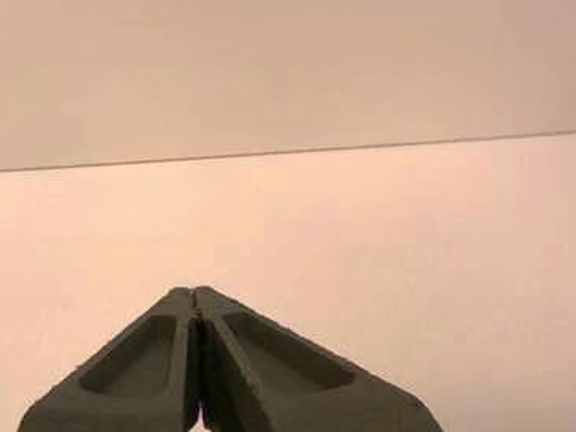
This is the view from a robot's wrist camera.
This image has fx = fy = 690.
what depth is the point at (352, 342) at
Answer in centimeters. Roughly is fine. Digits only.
57
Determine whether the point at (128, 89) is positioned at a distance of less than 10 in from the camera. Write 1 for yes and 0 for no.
0
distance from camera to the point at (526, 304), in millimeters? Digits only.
622
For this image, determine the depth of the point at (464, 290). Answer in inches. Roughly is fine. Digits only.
25
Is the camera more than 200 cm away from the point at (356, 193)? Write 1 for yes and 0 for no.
0
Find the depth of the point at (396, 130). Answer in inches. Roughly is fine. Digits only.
29
